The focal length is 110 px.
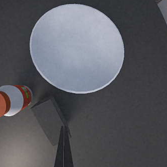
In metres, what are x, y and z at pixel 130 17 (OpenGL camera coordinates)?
(0.140, 0.182, -0.266)

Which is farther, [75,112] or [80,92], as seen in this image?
[75,112]

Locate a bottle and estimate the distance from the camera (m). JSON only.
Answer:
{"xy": [7, 100], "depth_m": 0.101}

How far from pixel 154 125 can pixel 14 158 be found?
1.257ft

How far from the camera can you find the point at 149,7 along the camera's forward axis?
295mm

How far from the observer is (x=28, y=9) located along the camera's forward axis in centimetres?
20.3

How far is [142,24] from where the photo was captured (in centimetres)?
27.6

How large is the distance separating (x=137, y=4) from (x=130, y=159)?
463 mm

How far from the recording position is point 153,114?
0.906 feet

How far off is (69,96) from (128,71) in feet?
0.485

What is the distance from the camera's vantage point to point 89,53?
229 millimetres

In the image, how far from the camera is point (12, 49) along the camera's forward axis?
194 millimetres

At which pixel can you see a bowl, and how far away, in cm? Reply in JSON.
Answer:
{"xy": [77, 48], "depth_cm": 22.3}

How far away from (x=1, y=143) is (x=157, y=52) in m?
0.477

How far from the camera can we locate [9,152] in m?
0.186

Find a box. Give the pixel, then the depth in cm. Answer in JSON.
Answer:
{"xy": [50, 119], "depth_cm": 14.9}

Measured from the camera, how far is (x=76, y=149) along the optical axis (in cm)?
22.3

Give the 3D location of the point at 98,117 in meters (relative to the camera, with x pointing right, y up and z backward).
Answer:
(0.035, -0.073, -0.235)
